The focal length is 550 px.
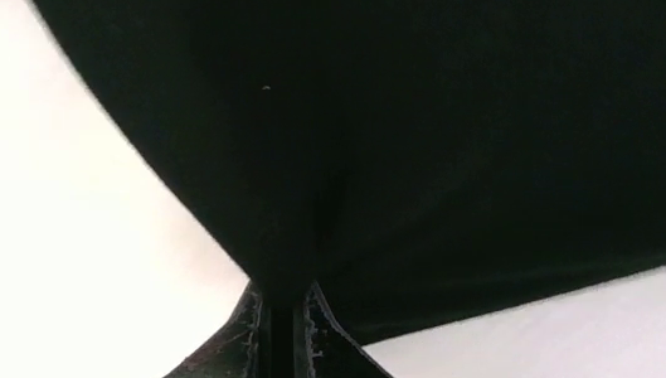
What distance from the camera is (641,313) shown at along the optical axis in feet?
0.513

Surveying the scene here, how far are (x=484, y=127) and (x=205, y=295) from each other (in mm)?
90

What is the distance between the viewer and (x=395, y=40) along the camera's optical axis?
132 mm

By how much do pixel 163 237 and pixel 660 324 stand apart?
143mm

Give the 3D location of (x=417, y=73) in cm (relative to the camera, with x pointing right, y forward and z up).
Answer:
(2.0, 13.5, 2.8)

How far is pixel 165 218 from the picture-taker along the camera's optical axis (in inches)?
5.85

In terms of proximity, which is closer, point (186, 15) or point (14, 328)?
point (186, 15)

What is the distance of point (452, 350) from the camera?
163 mm

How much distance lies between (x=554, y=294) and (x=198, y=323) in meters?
0.104

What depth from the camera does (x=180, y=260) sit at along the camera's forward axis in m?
0.153

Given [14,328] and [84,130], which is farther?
[14,328]

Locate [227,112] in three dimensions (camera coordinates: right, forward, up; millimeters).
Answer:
(-27, 139, 19)

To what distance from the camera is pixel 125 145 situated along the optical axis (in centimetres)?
14.2

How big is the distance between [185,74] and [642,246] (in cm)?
12.8

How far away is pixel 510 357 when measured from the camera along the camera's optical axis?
6.40 inches

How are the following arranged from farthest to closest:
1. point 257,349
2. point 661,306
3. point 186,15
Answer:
point 661,306 → point 186,15 → point 257,349

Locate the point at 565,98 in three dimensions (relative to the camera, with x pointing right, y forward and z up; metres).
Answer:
(0.056, 0.136, 0.022)

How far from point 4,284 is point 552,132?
0.527ft

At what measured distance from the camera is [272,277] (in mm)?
138

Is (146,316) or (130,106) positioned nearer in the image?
(130,106)

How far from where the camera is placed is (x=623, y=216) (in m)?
0.147

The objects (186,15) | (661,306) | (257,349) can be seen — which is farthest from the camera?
(661,306)

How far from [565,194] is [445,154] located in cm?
3.4
